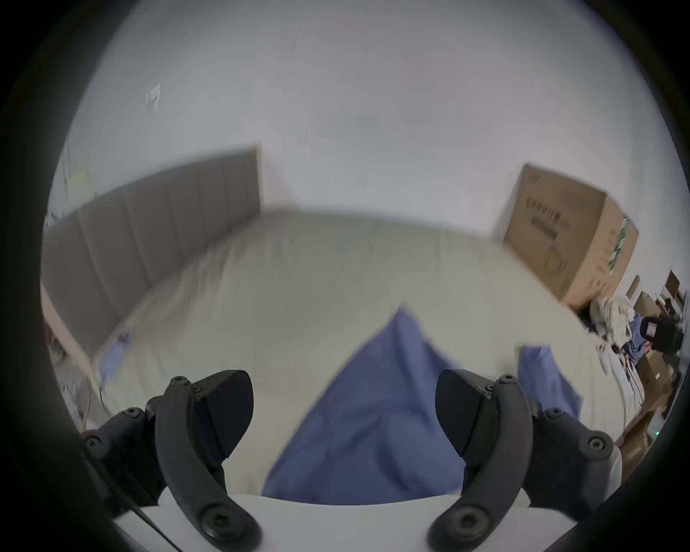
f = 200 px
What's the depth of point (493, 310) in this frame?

Approx. 50.3 centimeters.

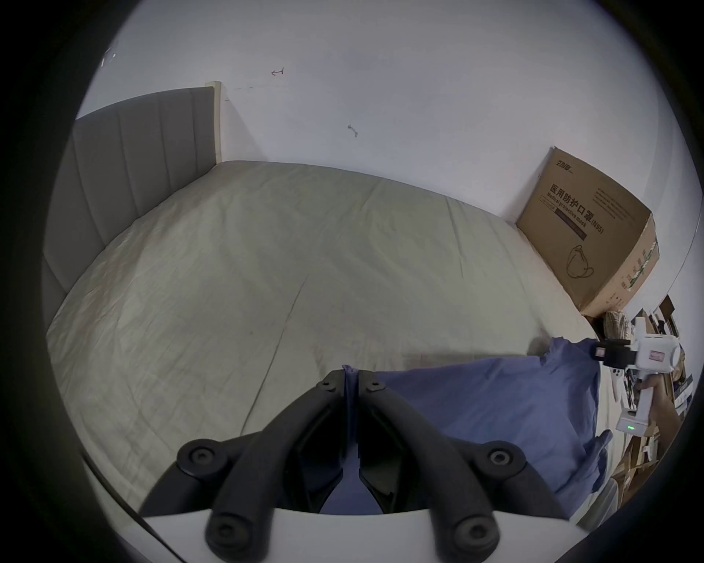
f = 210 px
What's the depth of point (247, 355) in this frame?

Approx. 22.0 centimeters.

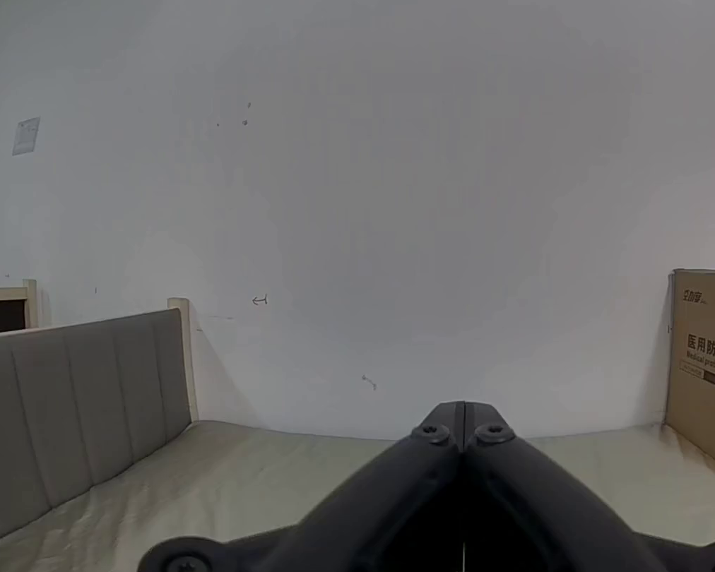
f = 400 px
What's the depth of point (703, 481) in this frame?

Approx. 63.2 centimeters.

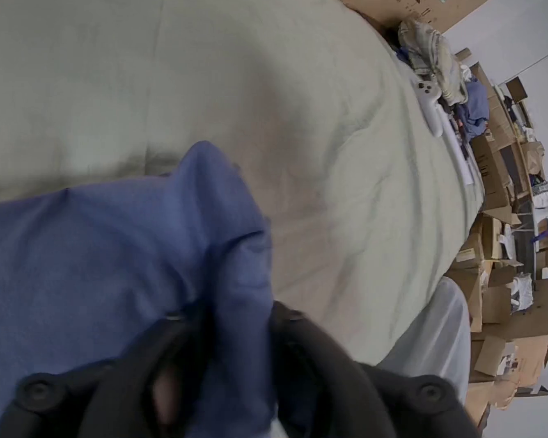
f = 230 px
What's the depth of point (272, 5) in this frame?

Approx. 24.5 centimeters.

